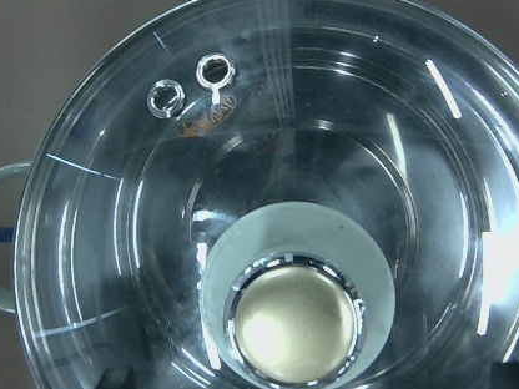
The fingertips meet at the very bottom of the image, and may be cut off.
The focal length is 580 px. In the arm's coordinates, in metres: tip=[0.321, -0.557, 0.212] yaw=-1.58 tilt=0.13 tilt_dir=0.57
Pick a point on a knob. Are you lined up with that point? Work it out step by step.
Knob: pixel (298, 328)
Spot straight below the gripper: (308, 355)
Offset right in the picture ≈ -0.003 m
Offset up in the picture ≈ 0.008 m
Picture right, in the arm's axes = (cos(yaw), sin(yaw)) = (cos(-1.58), sin(-1.58)) = (-0.009, -1.000)
Picture up, in the arm's axes = (-sin(yaw), cos(yaw)) = (1.000, -0.009)
Move = offset right × picture right + offset up × picture up = -0.003 × (-0.009, -1.000) + 0.008 × (1.000, -0.009) = (0.008, 0.003) m
New position = tip + move = (0.321, -0.557) + (0.008, 0.003) = (0.329, -0.554) m
Distance to move = √(0.008² + 0.003²) = 0.009 m
Lined up (within 0.02 m)? 0.009 < 0.02, so yes
